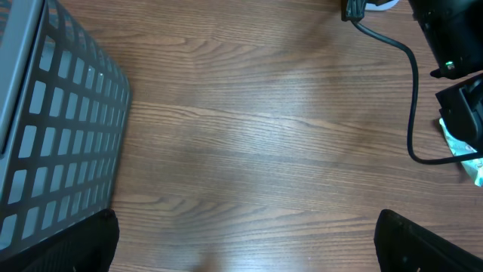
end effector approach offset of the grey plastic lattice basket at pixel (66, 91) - 6 in.
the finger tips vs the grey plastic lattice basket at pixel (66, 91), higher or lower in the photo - Lower.
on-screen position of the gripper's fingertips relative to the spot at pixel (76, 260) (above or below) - Above.
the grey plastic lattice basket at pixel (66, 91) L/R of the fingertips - Left.
